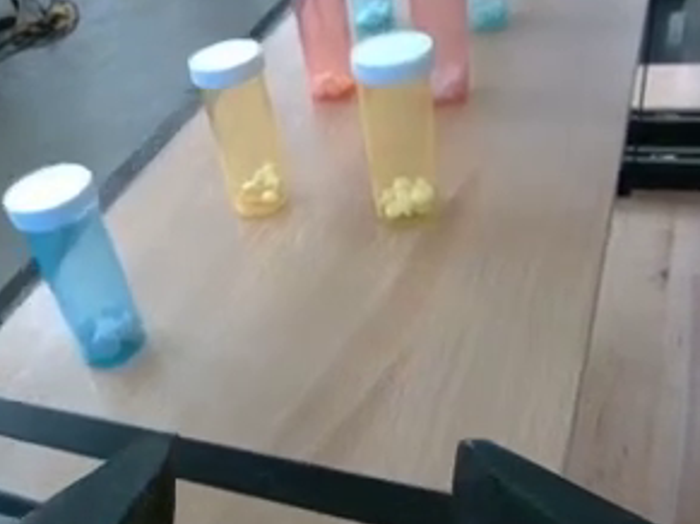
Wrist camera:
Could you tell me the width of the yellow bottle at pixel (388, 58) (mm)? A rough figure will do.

approx. 23 mm

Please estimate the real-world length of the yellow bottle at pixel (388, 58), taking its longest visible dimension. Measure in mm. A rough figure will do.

approx. 63 mm

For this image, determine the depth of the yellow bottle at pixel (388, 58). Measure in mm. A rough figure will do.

approx. 240 mm

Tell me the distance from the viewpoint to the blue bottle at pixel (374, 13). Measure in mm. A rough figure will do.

approx. 406 mm

